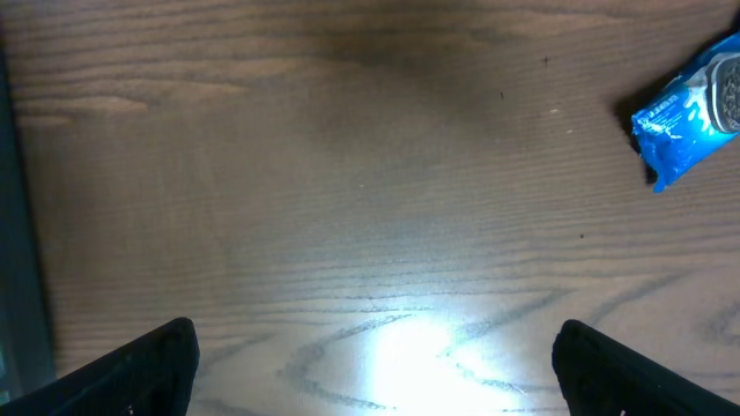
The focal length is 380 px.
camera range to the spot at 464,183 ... 26.9 cm
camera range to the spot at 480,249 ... 27.1 cm
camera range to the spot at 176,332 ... 9.1 cm
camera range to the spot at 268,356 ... 28.5 cm
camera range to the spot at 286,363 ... 28.5 cm
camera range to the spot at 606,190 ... 26.4 cm
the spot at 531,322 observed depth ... 27.3 cm
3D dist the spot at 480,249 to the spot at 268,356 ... 17.8 cm
